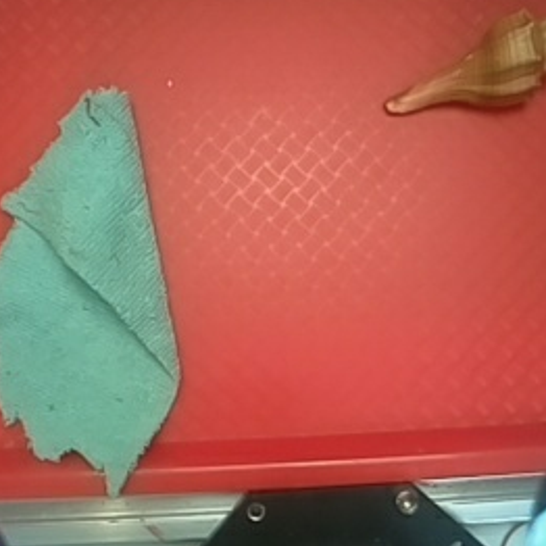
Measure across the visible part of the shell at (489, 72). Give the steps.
Actual size ≈ 2.8 cm
Endpoints: (474, 51), (512, 105)
Apparent size = √((512 − 474)² + (105 − 51)²) = 66 px
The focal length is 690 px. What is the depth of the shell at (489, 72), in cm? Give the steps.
Distance from the camera = focal length × actual size / apparent size = 690 × 2.8 / 66 = 29.3 cm
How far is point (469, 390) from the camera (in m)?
0.291
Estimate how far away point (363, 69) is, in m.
0.299
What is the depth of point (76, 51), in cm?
29.7
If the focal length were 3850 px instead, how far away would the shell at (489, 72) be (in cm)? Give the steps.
Distance from the camera = focal length × actual size / apparent size = 3850 × 2.8 / 66 = 163.3 cm
